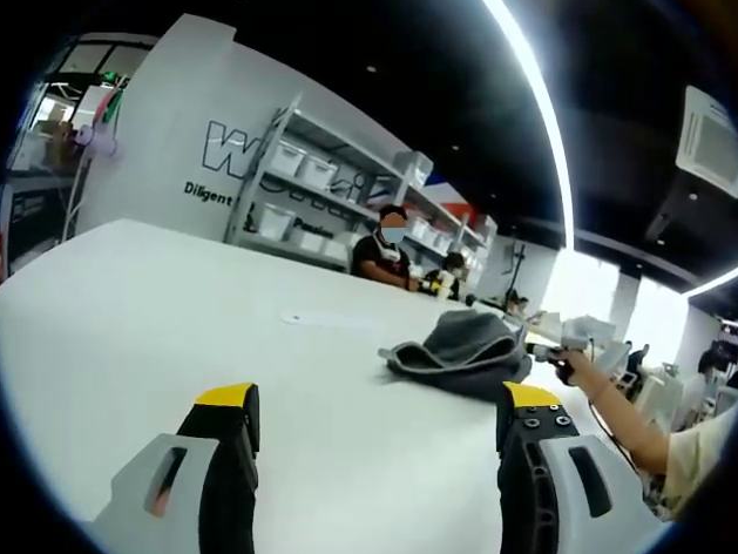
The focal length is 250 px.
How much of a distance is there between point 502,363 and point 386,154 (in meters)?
3.414

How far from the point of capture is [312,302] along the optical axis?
530 millimetres

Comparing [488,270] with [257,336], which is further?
[488,270]

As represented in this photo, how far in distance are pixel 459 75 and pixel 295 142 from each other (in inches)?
71.45

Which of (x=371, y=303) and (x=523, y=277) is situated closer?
(x=371, y=303)

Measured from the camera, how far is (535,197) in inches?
140.45

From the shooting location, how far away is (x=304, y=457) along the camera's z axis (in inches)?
5.36

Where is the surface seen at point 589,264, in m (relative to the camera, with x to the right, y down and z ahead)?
(5.396, -0.307, 4.307)

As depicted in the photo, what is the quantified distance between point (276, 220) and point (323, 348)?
78.24 inches

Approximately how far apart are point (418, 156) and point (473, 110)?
905 millimetres

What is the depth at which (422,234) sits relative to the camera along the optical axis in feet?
10.649

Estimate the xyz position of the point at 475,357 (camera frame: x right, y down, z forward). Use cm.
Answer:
(15.4, 11.6, 32.4)

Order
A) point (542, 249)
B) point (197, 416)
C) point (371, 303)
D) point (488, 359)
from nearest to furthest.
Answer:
1. point (197, 416)
2. point (488, 359)
3. point (371, 303)
4. point (542, 249)

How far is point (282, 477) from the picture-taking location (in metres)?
0.111

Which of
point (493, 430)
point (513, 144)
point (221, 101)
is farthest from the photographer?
point (513, 144)

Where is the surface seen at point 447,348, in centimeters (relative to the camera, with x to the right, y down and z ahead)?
(13.1, 11.9, 39.0)

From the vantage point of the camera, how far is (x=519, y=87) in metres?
1.503

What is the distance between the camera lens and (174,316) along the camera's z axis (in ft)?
0.750

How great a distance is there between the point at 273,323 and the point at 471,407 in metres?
0.304

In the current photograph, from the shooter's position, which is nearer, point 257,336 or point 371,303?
point 257,336

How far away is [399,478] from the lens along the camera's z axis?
5.47 inches

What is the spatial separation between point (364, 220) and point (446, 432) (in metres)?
3.134

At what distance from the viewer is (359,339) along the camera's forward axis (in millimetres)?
411
